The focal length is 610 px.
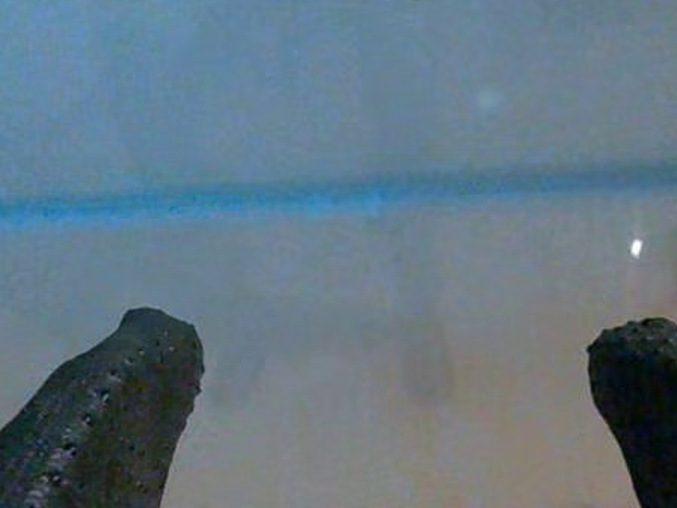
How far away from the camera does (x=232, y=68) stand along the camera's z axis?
18.2 cm

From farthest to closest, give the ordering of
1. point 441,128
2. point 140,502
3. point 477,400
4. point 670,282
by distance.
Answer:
point 477,400 → point 670,282 → point 441,128 → point 140,502

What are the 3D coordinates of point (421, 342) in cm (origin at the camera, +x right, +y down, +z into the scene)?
(3.7, 4.1, 27.4)

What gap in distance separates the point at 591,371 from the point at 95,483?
0.077 m

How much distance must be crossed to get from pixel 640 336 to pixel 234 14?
134 millimetres

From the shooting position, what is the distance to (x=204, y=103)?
0.627ft

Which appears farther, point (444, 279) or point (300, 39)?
point (444, 279)

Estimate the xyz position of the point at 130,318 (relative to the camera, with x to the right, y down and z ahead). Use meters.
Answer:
(-0.032, 0.010, 0.093)

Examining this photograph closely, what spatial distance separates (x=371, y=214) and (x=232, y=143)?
54mm

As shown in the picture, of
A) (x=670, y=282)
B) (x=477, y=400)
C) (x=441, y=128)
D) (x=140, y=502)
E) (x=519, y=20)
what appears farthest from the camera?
(x=477, y=400)

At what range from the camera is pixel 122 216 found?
0.233 m

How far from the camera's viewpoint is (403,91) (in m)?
0.182

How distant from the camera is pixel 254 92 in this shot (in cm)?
18.7

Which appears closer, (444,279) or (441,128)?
(441,128)

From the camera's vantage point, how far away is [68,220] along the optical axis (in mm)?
238

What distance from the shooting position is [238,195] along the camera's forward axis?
21.9 cm

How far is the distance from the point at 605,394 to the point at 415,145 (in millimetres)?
117

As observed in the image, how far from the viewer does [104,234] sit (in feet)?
0.794

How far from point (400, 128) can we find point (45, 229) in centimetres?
14.8

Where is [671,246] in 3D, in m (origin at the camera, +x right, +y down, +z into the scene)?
(0.120, -0.003, 0.215)

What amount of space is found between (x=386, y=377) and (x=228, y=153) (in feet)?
0.486

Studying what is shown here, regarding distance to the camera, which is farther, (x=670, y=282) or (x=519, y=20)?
(x=670, y=282)

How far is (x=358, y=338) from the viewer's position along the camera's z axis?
27.7 centimetres
